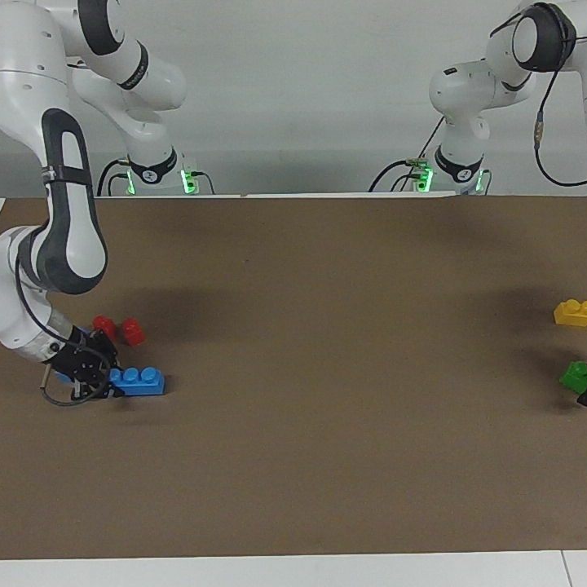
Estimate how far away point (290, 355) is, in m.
0.989
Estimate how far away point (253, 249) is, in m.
1.145
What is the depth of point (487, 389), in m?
0.954
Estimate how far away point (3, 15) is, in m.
0.683
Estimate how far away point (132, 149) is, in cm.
122.6
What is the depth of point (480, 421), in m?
0.918
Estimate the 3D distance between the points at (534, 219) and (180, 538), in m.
1.025
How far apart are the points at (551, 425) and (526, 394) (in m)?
0.068
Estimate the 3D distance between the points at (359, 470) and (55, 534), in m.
0.501
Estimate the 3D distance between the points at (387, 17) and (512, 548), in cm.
143.0
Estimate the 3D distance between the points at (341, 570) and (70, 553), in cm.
42.1
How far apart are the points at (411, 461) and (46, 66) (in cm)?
84.2
